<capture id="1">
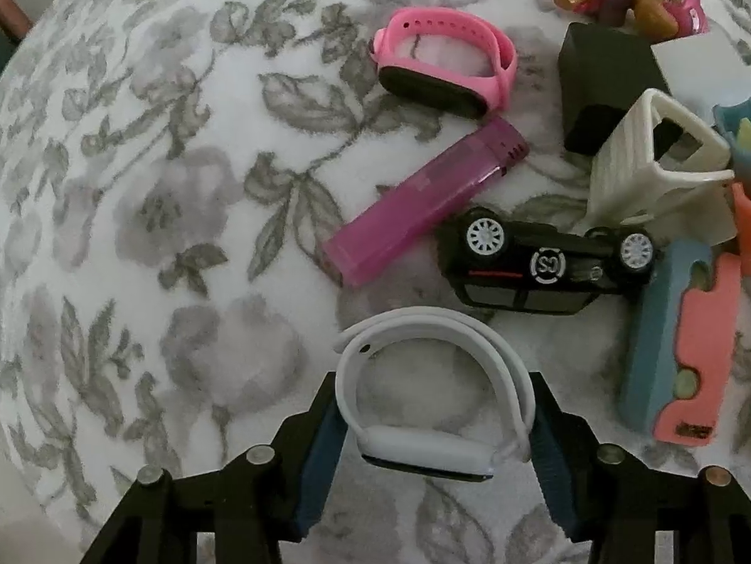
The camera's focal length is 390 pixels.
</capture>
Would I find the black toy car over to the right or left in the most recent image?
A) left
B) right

B

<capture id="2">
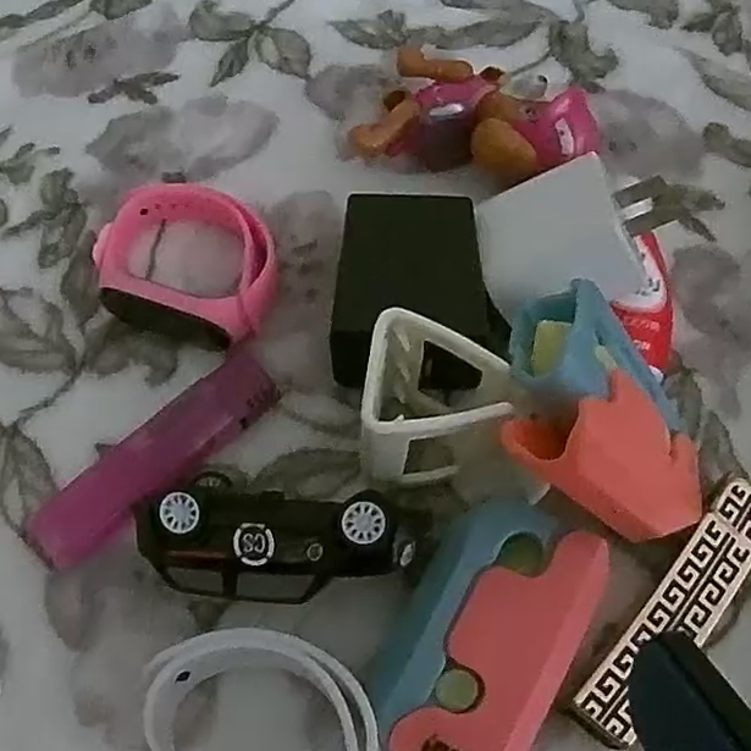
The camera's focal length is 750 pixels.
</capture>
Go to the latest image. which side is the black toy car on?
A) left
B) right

A

